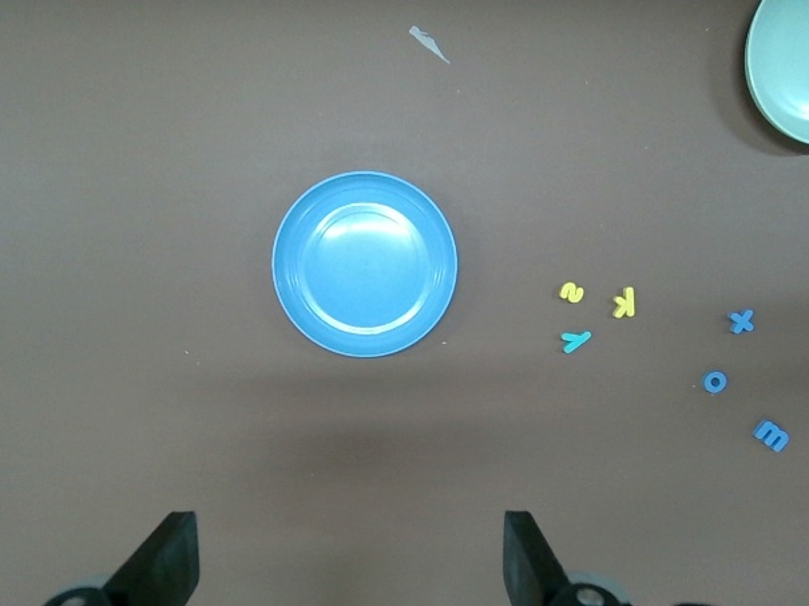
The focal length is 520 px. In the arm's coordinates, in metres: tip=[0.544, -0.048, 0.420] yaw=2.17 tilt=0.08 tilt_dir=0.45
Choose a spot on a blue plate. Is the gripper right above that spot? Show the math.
Blue plate: pixel (364, 261)
Going straight down, the gripper lands at: (380, 321)
Offset right in the image ≈ -0.016 m
Offset up in the image ≈ 0.067 m
Image right, in the arm's axes = (cos(yaw), sin(yaw)) = (cos(2.17), sin(2.17)) = (-0.564, 0.826)
Image up, in the arm's axes = (-sin(yaw), cos(yaw)) = (-0.826, -0.564)
Move = offset right × image right + offset up × image up = -0.016 × (-0.564, 0.826) + 0.067 × (-0.826, -0.564) = (-0.046, -0.051) m
Goal = tip + move = (0.544, -0.048) + (-0.046, -0.051) = (0.498, -0.099) m
Length of the move = √((-0.046)² + (-0.051)²) = 0.069 m
Lined up (within 0.02 m)? 0.069 ≥ 0.02, so no
